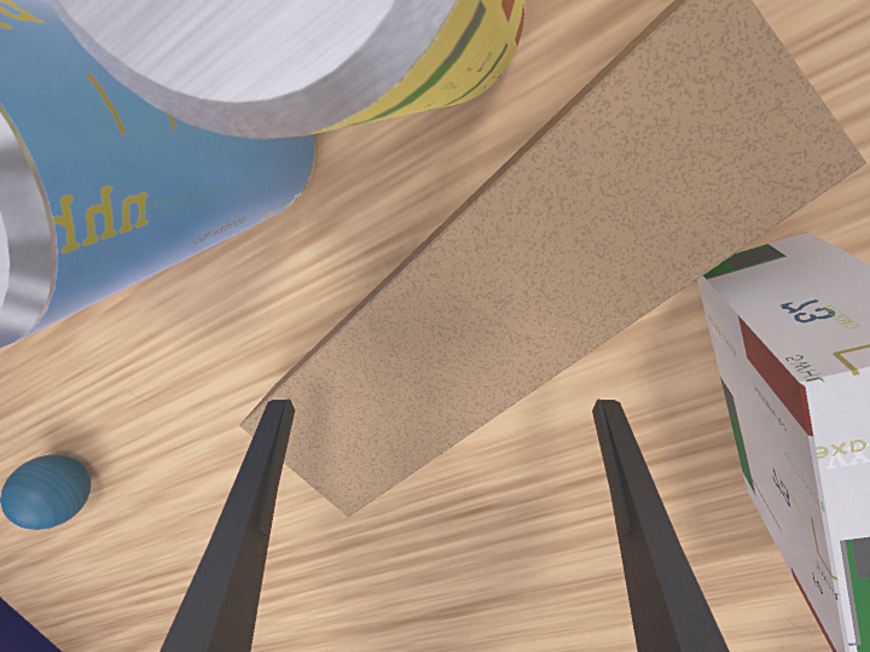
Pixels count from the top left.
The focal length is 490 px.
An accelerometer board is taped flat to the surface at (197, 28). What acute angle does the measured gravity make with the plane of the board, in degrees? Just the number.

90

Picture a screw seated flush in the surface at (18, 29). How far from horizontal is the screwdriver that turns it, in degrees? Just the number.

0

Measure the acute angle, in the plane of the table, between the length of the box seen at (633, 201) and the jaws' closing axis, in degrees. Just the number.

45

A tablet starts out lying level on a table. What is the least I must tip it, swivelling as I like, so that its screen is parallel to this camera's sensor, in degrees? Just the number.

27

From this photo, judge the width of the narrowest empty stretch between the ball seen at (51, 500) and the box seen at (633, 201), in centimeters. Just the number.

14

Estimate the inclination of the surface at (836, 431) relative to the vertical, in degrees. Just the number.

90

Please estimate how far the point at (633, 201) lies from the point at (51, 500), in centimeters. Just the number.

31

